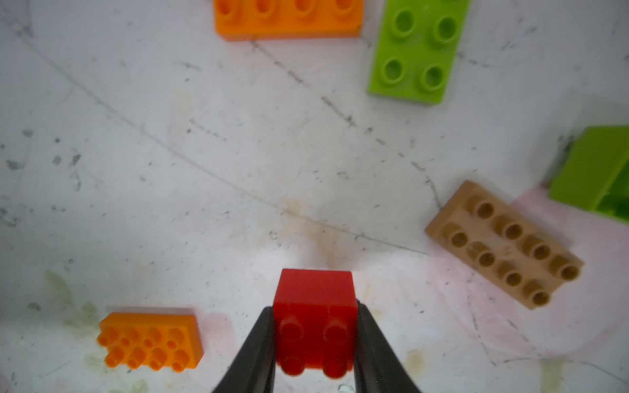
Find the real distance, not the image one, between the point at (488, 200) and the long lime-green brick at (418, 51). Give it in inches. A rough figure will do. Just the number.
3

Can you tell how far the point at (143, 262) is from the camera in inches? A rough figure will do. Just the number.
6

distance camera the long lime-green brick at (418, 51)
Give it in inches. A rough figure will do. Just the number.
4

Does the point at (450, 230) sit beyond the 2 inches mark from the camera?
Yes.

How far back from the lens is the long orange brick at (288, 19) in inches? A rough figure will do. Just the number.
4

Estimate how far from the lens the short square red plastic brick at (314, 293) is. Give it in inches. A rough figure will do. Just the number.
3

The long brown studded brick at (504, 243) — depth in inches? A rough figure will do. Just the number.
4

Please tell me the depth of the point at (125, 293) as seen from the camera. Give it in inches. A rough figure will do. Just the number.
6

